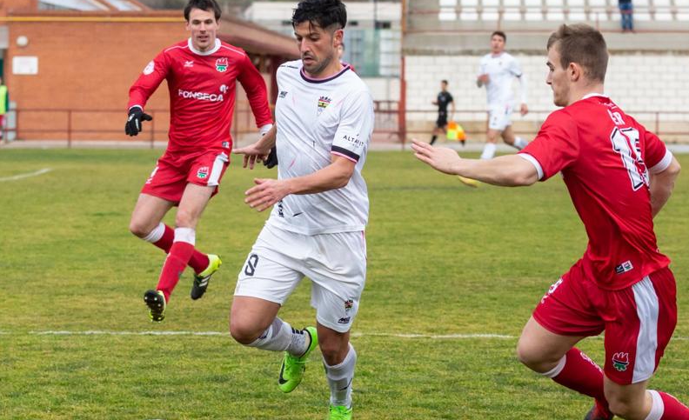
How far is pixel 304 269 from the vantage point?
226 inches

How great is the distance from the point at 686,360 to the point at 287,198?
3035mm

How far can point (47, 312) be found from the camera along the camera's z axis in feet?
29.8

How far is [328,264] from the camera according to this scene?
5712 mm

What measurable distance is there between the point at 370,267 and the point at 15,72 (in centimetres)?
3109

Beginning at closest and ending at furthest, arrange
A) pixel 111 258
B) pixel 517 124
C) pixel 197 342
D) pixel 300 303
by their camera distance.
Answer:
pixel 197 342
pixel 300 303
pixel 111 258
pixel 517 124

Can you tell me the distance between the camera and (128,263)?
11924 millimetres

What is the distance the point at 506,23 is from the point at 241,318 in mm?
37088

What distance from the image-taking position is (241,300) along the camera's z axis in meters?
5.70

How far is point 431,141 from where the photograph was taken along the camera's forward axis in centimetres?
3631

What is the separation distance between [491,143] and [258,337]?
14568 mm

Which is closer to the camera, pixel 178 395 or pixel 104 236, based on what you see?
pixel 178 395

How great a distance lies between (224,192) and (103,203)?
2.90 meters

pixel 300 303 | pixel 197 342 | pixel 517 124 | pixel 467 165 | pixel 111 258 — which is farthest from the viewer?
pixel 517 124

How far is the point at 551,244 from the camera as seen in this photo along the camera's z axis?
44.5 feet

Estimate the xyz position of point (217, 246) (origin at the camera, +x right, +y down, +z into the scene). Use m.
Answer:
(-1.38, 0.40, 13.40)

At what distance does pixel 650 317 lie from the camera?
191 inches

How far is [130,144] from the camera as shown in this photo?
3766 cm

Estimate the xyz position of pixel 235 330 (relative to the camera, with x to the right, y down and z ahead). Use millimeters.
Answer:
(-505, 555, 5681)

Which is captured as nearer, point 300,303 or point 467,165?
point 467,165

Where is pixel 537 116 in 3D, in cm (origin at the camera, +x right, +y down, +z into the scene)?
(605, -295, 3873)

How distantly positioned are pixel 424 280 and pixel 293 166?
17.4 feet

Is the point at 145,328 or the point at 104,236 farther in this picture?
the point at 104,236
